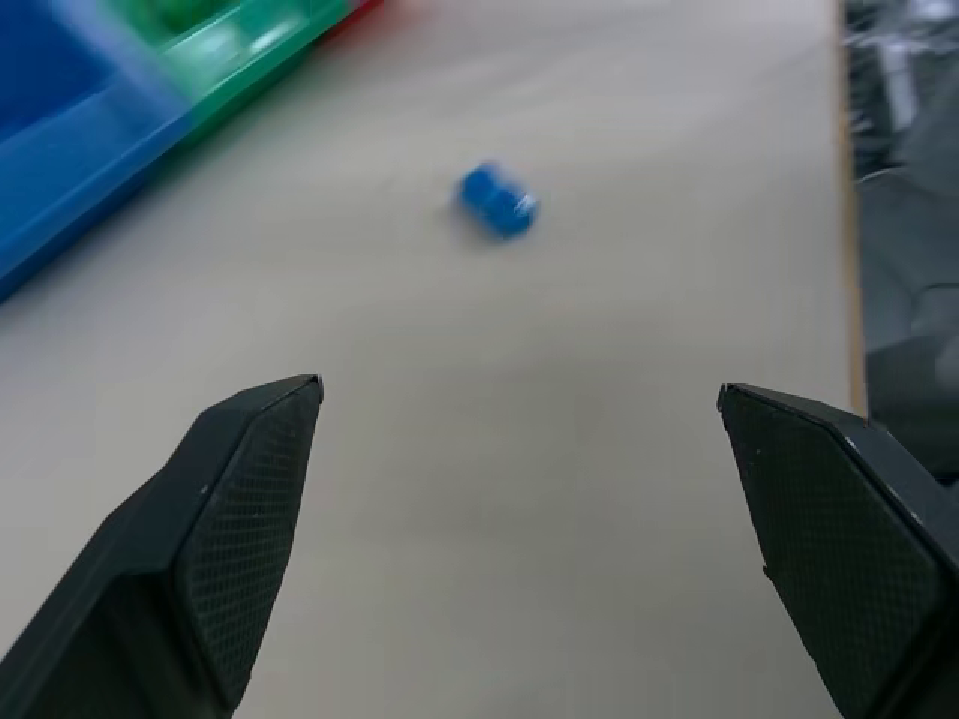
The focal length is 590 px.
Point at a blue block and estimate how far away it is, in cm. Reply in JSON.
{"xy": [498, 199], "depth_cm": 21.1}
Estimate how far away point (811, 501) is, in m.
0.074
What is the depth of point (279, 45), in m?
0.248
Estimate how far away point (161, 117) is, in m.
0.202
